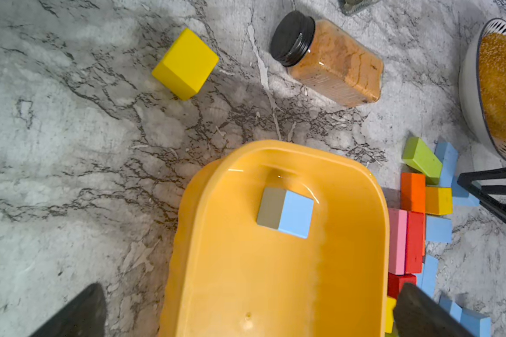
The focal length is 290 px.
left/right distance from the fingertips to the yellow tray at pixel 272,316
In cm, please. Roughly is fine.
right: 2
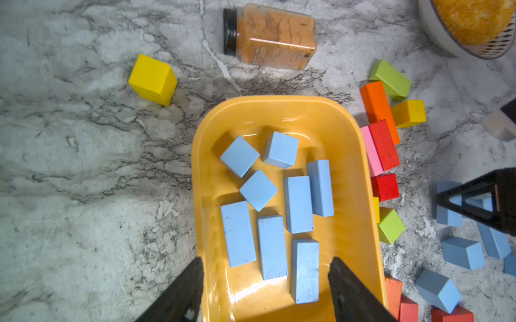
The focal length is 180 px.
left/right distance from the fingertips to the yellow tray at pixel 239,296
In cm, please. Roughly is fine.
left: 3
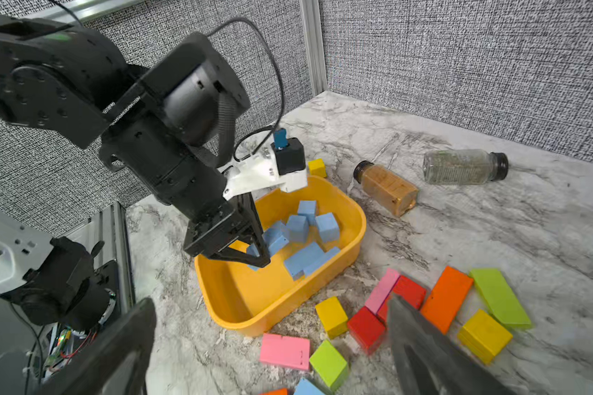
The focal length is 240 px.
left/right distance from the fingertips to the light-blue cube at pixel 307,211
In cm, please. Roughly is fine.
right: 6
